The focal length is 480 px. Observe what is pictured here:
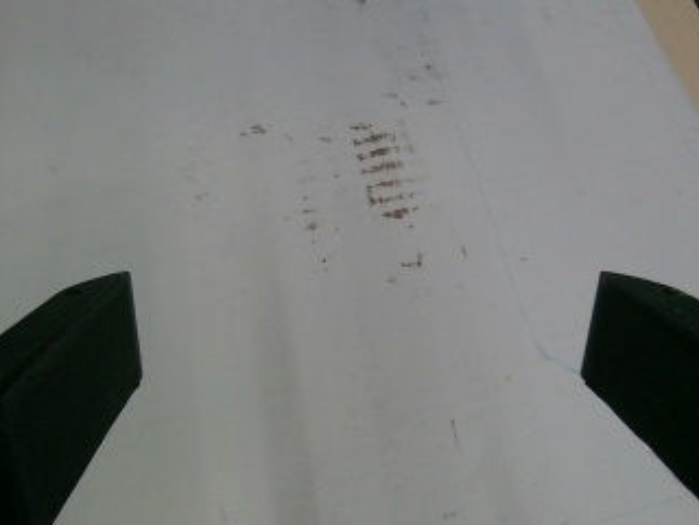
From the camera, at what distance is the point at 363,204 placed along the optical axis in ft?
0.978

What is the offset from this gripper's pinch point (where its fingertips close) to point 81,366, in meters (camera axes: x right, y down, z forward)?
(-0.043, 0.010, -0.042)

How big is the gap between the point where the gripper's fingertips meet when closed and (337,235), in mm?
176

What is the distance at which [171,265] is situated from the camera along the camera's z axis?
0.260m

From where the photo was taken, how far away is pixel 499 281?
0.298m

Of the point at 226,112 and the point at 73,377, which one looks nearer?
the point at 73,377

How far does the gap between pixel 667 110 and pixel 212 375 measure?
1.264 feet

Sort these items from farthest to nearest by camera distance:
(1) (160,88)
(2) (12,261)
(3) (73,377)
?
(1) (160,88) → (2) (12,261) → (3) (73,377)

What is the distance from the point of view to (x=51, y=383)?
63mm

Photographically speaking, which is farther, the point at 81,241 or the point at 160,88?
the point at 160,88

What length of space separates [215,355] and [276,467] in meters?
0.065

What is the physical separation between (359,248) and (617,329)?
0.203 meters

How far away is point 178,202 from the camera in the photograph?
274 millimetres

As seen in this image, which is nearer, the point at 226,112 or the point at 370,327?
the point at 370,327

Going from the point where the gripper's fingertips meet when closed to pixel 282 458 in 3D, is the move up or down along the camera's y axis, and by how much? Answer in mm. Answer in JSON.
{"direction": "down", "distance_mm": 92}

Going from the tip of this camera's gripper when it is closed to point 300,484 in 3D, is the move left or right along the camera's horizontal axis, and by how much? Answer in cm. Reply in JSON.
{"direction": "left", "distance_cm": 2.6}

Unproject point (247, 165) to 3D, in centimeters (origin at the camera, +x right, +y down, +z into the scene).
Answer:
(-6.4, -6.0, 29.2)

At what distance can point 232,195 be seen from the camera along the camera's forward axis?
282mm

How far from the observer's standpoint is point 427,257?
0.294 m

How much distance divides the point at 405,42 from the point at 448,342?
0.222m

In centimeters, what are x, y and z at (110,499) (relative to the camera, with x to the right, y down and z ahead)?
(-11.3, 11.2, 21.5)

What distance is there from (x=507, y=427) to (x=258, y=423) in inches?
5.34

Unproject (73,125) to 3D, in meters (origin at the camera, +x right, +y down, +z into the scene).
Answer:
(-0.169, -0.084, 0.279)

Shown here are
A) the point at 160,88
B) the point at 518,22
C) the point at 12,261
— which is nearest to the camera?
the point at 12,261

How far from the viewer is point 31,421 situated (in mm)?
59

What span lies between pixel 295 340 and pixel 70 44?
24.4 cm

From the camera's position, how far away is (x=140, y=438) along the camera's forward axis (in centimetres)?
22.7
